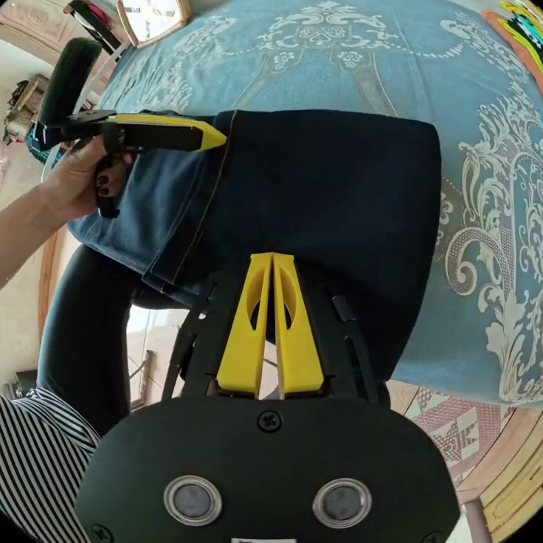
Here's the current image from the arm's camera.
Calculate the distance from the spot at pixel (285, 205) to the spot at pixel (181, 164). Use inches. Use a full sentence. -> The spot at pixel (285, 205) and the spot at pixel (181, 164) are 8.4 inches apart.
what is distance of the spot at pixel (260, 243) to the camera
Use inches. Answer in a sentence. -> The camera's distance to the spot at pixel (260, 243) comes out to 8.7 inches.
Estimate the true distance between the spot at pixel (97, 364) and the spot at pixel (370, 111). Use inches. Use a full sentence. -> Measured in 3D, the distance from the spot at pixel (97, 364) to the spot at pixel (370, 111) is 25.9 inches.
